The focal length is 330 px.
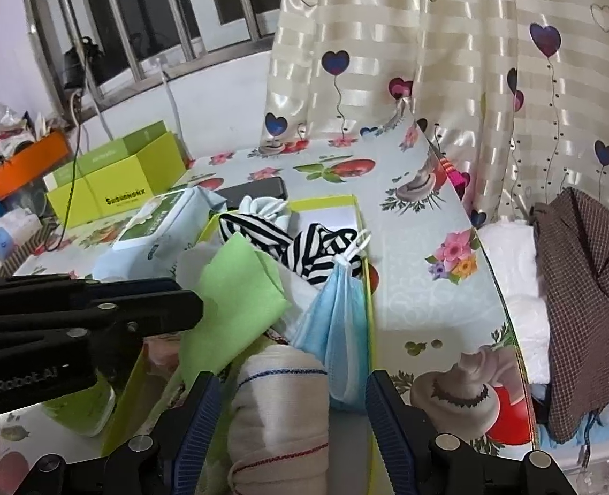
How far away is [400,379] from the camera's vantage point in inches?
7.39

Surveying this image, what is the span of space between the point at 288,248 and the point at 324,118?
386 mm

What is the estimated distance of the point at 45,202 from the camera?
0.65 metres

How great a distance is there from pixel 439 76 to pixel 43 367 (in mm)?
594

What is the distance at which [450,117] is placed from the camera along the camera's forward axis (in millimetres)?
518

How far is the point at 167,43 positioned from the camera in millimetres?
620

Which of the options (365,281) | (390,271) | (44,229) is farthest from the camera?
(44,229)

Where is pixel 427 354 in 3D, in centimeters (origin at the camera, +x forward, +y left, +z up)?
(19.8, -8.2, -6.8)

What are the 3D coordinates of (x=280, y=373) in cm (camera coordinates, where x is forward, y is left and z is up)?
(13.4, 1.0, -5.4)

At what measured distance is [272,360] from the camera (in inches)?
5.47

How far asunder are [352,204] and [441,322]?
0.505ft

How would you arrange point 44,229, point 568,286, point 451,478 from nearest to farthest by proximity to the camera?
point 451,478 → point 568,286 → point 44,229

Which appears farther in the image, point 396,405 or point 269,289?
point 269,289

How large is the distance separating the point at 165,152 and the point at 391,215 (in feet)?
1.47

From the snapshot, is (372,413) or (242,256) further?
(242,256)

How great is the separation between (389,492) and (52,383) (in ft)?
0.52

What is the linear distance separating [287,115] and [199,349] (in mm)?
506

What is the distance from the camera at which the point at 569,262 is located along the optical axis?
372 mm

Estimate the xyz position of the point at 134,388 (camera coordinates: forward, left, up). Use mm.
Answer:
(180, 112, -89)

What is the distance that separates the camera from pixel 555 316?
0.35 meters

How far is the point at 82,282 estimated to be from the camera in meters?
0.14

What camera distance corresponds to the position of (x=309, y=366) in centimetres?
13.9
